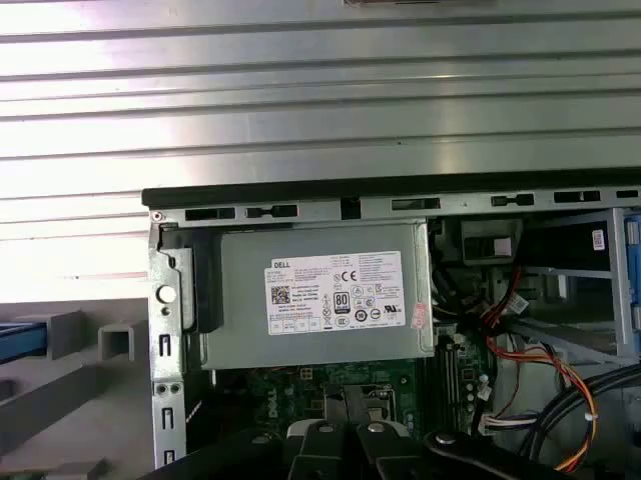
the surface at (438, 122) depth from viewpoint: 38.9 cm
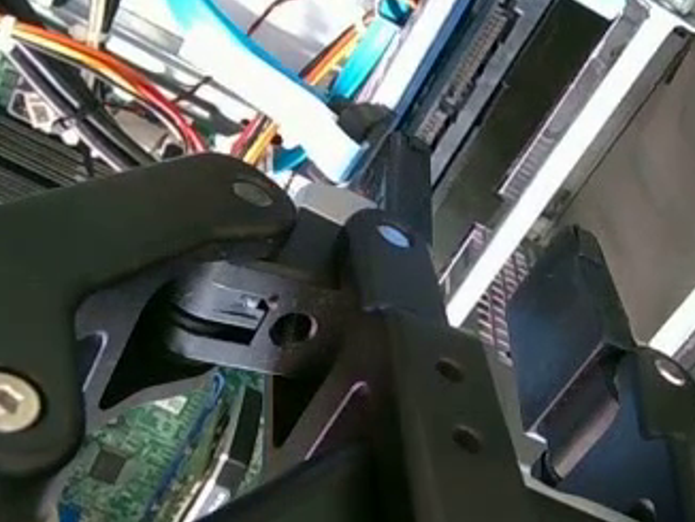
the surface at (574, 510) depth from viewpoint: 8.9 cm
